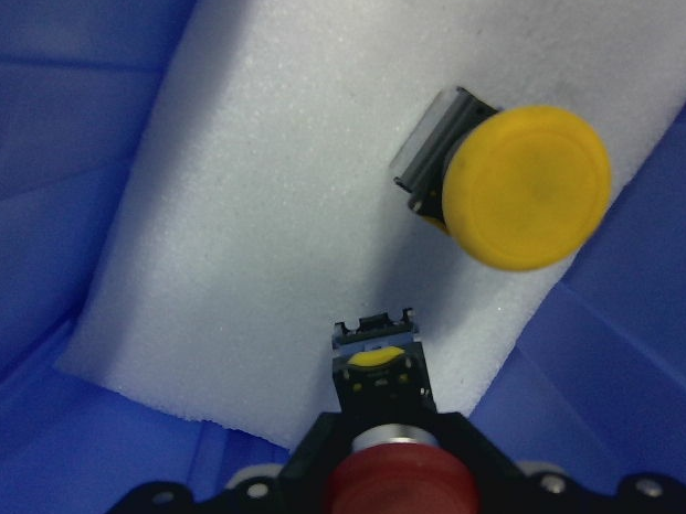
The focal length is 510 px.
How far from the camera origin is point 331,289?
0.20 meters

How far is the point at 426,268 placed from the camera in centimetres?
20.1

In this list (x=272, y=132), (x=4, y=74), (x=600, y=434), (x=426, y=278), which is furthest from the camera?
(x=426, y=278)

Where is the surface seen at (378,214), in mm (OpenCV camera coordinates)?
(13, -16, 193)

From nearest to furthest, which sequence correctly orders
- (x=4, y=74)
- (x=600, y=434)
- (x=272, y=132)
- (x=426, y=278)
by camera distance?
(x=4, y=74)
(x=600, y=434)
(x=272, y=132)
(x=426, y=278)

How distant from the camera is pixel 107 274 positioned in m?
0.19

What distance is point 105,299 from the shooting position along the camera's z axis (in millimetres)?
195

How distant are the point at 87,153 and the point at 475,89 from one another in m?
0.13

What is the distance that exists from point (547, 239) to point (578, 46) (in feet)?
0.33

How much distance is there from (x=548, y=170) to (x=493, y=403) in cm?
13.2

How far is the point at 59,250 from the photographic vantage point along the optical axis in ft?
0.53

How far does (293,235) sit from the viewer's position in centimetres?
19.3

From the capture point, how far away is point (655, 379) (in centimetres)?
14.9

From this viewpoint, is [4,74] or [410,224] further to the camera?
[410,224]

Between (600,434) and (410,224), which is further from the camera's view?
(410,224)

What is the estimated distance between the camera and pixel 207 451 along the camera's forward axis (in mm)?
208

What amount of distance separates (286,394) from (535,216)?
0.451 ft

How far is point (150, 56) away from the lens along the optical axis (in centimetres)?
15.5

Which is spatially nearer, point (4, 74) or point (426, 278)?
point (4, 74)

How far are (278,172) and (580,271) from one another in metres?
0.12

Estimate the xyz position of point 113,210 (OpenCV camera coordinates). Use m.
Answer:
(-0.084, -0.017, 0.188)

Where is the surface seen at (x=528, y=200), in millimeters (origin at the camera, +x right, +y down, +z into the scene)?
(41, -13, 113)

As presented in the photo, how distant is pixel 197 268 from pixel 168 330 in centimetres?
2.9
